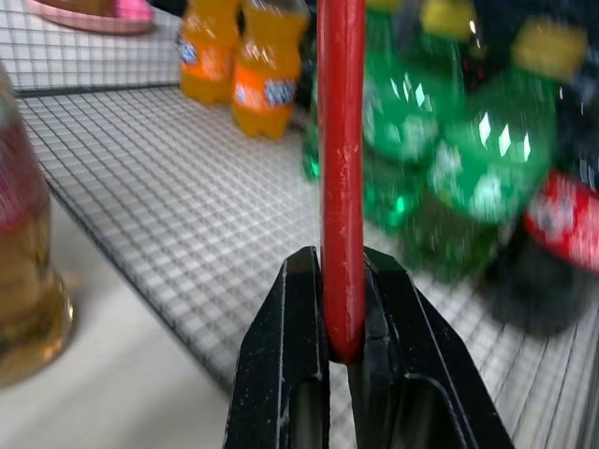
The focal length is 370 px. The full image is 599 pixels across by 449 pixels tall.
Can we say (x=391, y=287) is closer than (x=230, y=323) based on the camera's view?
Yes

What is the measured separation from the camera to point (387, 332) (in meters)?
0.065

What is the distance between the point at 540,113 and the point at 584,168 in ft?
0.119

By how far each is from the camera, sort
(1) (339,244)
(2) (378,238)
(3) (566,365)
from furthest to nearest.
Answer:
(2) (378,238), (3) (566,365), (1) (339,244)

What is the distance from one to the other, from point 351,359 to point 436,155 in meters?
0.190

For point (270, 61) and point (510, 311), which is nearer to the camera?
point (510, 311)

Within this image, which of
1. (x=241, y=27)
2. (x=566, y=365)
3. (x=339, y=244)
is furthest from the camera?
(x=241, y=27)

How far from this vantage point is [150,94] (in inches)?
15.71

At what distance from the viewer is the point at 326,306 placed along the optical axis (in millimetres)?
67

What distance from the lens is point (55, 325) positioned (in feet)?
0.513

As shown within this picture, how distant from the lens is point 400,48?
0.821 feet

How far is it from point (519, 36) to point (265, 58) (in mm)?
199

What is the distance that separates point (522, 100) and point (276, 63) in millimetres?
202

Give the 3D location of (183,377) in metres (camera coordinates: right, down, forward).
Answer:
(-0.050, 0.070, 0.165)

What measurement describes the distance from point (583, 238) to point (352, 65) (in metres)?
0.196

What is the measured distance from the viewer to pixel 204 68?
37.6 centimetres

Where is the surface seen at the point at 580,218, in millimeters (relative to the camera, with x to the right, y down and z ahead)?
(148, -2, 189)

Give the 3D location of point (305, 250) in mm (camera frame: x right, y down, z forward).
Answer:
(2, 7, 87)

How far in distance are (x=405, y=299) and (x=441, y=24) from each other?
0.210 m

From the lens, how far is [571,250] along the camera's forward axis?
197 mm

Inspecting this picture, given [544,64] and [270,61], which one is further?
[270,61]

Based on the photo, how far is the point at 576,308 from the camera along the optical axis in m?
0.216

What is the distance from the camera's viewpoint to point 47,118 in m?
0.312
